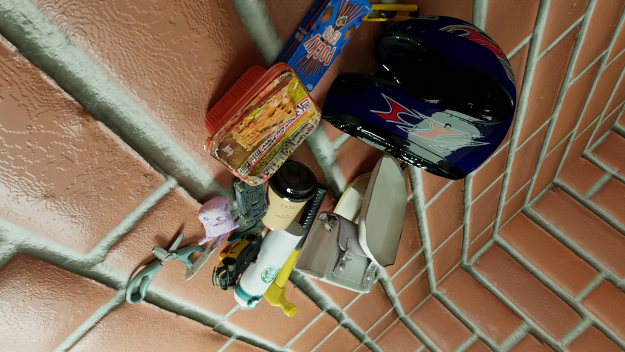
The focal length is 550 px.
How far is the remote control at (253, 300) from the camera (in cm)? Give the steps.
Opposite edges: (236, 285), (271, 284)
True size across the view: about 8.4 cm
Size in pixels = sqrt((271 - 236)^2 + (285 - 284)^2) = 35 px
Distance = focal length * true size / size in pixels = 550 * 8.4 / 35 = 132.0 cm
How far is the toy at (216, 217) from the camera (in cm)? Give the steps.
Opposite edges: (198, 242), (238, 224)
True size across the view: about 7.7 cm
Size in pixels = sqrt((238 - 198)^2 + (242 - 224)^2) = 44 px
Distance = focal length * true size / size in pixels = 550 * 7.7 / 44 = 96.2 cm
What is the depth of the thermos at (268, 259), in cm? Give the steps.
Opposite edges: (295, 220), (238, 305)
True size across the view: about 22.1 cm
Size in pixels = sqrt((295 - 238)^2 + (305 - 220)^2) = 102 px
Distance = focal length * true size / size in pixels = 550 * 22.1 / 102 = 119.2 cm
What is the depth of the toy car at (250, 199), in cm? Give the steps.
Opposite edges: (238, 179), (245, 227)
True size across the view: about 8.8 cm
Size in pixels = sqrt((245 - 238)^2 + (227 - 179)^2) = 49 px
Distance = focal length * true size / size in pixels = 550 * 8.8 / 49 = 98.8 cm
